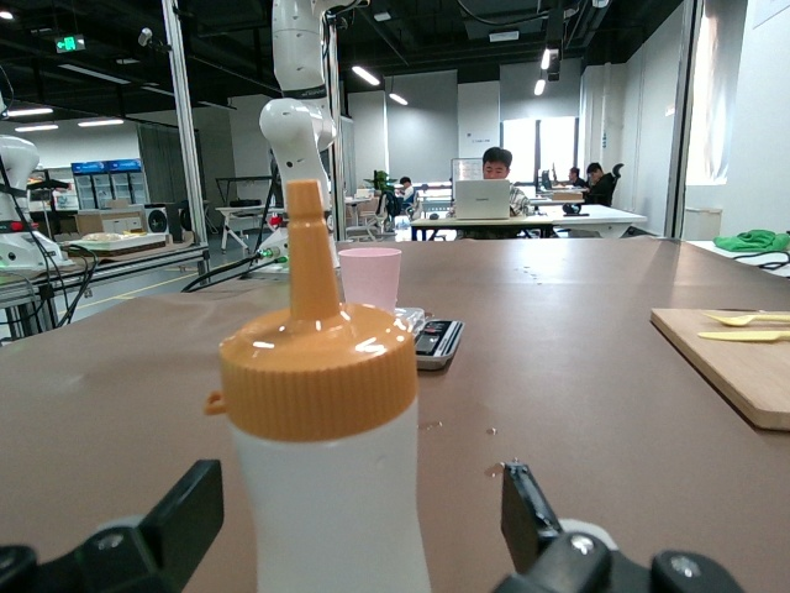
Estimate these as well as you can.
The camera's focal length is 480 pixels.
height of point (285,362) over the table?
15.8 centimetres

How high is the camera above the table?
19.7 centimetres

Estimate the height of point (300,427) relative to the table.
14.3 centimetres

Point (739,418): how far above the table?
0.0 centimetres

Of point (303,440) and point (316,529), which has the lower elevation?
Point (316,529)

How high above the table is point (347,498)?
12.2 centimetres

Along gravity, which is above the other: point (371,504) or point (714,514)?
Point (371,504)

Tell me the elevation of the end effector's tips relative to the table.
10.2 centimetres

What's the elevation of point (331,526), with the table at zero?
11.4 centimetres

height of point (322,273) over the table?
17.6 centimetres

